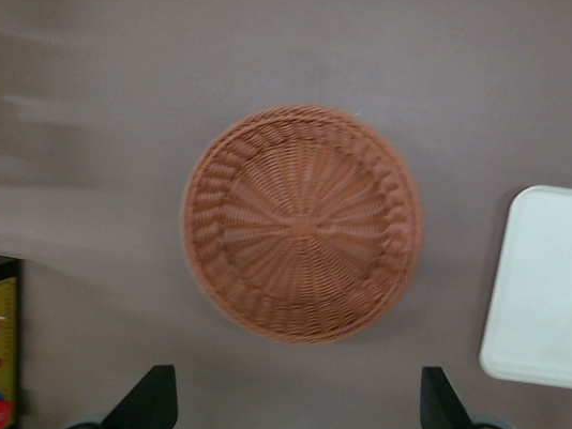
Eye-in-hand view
Q1. How much farther forward along the tool axis is the reddish-brown wicker basket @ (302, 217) than the fingertips?
[A] 0.09 metres
[B] 0.38 metres
[C] 0.19 metres
A1. B

Q2. Up or down in my own frame, to aim at the reddish-brown wicker basket?
[A] down
[B] up
A2. B

